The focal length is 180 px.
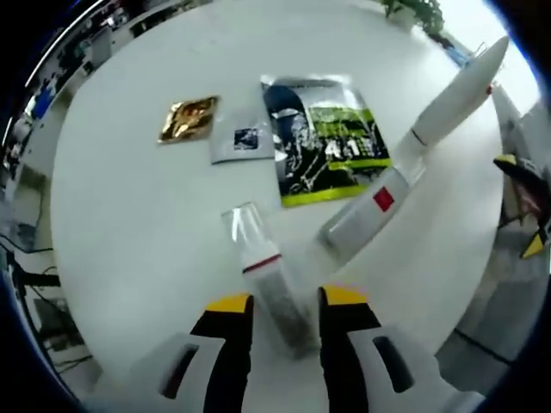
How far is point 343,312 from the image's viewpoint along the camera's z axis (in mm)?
71

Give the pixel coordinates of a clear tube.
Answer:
(265,277)

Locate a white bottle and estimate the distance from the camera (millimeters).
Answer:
(362, 220), 117 millimeters

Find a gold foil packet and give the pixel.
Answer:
[186, 118]

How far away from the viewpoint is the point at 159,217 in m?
0.14

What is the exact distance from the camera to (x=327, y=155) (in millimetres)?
157

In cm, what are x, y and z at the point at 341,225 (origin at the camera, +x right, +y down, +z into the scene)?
(4.1, 1.3, 11.7)

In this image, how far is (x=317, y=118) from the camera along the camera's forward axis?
0.545 feet

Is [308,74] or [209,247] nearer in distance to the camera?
[209,247]

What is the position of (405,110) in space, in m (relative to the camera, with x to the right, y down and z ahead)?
(0.172, -0.131, 0.183)

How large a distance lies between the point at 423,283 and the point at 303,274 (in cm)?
13.1

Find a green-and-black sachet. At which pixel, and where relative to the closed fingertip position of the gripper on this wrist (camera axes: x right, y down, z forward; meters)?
(325, 138), offset (0.046, -0.113, 0.037)

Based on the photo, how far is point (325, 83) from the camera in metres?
0.18

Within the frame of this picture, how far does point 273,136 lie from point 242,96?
71mm

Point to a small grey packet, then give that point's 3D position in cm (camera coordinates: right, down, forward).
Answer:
(243, 142), at (-3.4, -5.9, 16.0)

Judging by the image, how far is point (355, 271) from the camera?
13.7cm

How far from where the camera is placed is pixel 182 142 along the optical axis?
0.16 metres

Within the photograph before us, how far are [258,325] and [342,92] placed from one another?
0.839 ft

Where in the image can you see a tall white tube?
[452,96]

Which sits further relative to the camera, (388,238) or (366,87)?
(366,87)

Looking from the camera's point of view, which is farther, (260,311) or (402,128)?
(402,128)

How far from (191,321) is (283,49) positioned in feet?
1.20

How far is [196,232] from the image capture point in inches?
5.64
